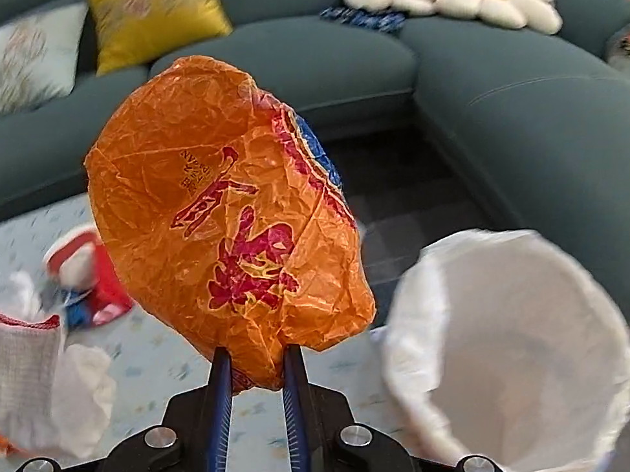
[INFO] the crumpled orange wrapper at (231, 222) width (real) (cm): 8.3
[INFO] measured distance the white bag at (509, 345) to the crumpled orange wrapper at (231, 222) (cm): 45.9
